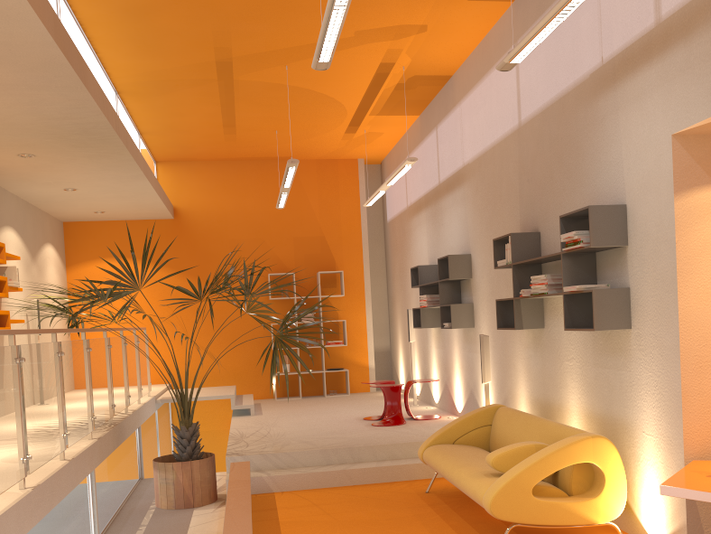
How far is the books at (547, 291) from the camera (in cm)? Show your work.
Endpoints: (531, 292), (563, 290)
Actual span ≈ 23.4 cm
Apparent span = √((563 - 531)² + (292 - 290)²) = 32 px
Focal length ≈ 800 px
Depth = focal length · actual span / apparent span = 800 · 23.4 / 32 = 585.0 cm
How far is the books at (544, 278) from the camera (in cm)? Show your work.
Endpoints: (530, 278), (562, 278)
Actual span ≈ 24.0 cm
Apparent span = 562 - 530 = 32 px
Depth = focal length · actual span / apparent span = 800 · 24.0 / 32 = 600.0 cm
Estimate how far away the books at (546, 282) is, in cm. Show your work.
Endpoints: (530, 282), (562, 281)
Actual span ≈ 23.9 cm
Apparent span = √((562 - 530)² + (282 - 281)²) = 32 px
Depth = focal length · actual span / apparent span = 800 · 23.9 / 32 = 597.5 cm
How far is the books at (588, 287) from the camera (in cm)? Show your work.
Endpoints: (562, 289), (609, 285)
Actual span ≈ 30.6 cm
Apparent span = √((609 - 562)² + (289 - 285)²) = 47 px
Depth = focal length · actual span / apparent span = 800 · 30.6 / 47 = 520.9 cm
